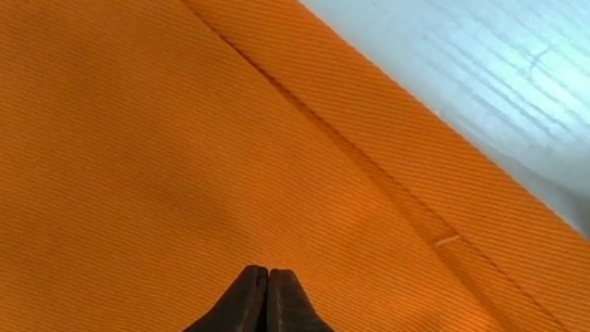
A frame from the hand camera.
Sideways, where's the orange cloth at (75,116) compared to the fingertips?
56 millimetres to the left

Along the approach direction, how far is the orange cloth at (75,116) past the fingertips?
about 46 millimetres

